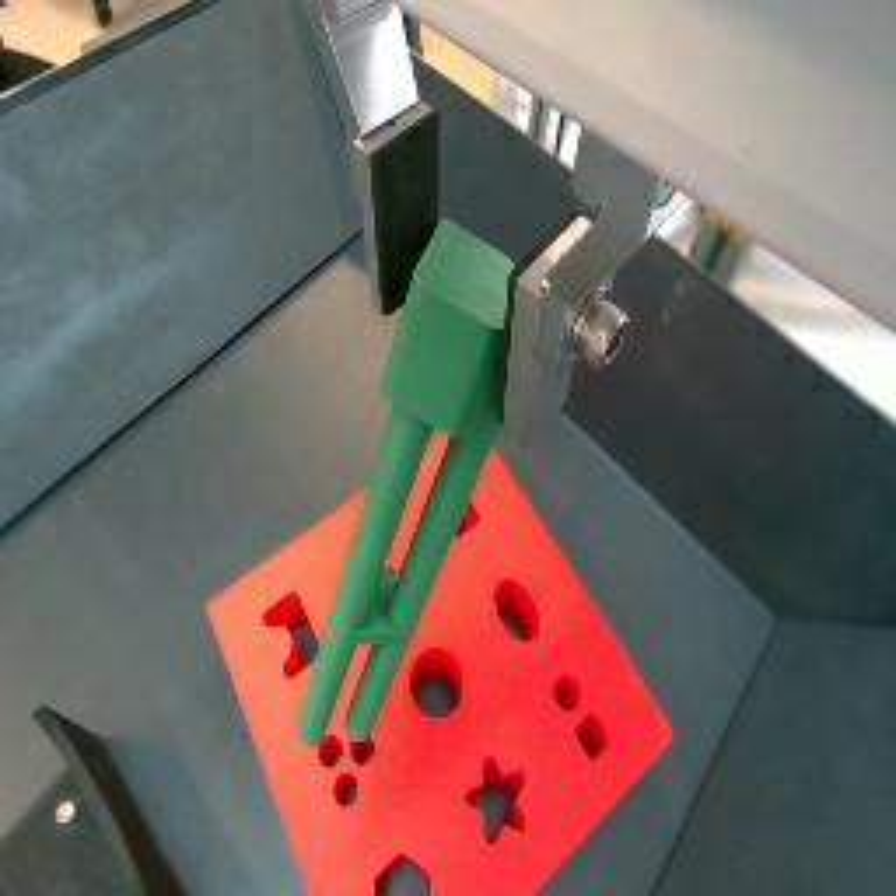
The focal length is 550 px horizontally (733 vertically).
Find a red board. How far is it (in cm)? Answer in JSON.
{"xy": [551, 715], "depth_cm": 35.9}
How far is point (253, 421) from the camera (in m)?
0.502
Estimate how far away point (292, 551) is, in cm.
39.8
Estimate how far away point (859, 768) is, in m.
0.338
